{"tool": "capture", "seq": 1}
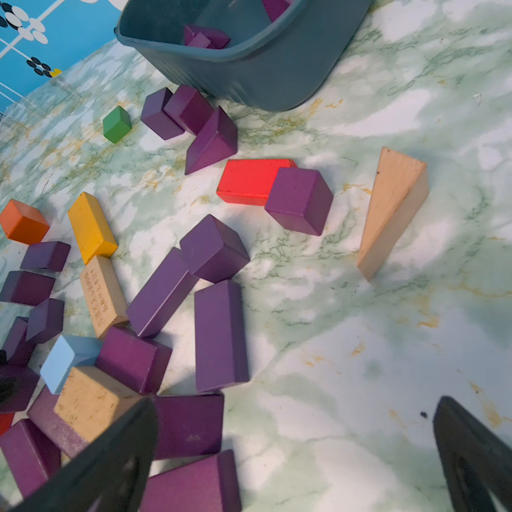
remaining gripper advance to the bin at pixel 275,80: 17 cm
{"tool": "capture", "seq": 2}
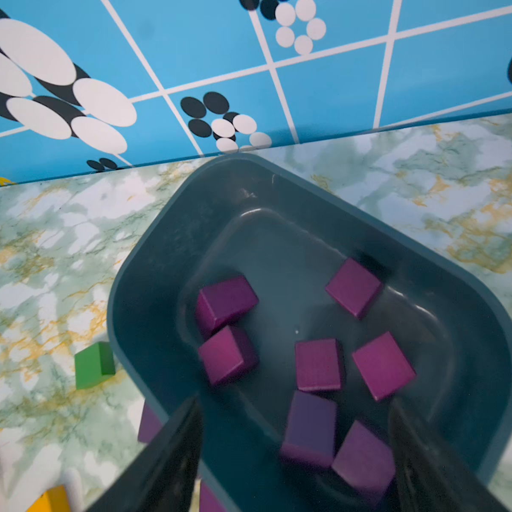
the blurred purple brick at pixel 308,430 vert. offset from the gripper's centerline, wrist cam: 8 cm down
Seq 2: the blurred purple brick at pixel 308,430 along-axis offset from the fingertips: 5 cm
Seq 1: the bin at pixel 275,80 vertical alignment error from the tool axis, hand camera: 10 cm up
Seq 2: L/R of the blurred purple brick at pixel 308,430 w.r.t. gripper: Right
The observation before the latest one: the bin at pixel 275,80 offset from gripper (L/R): 1 cm to the left
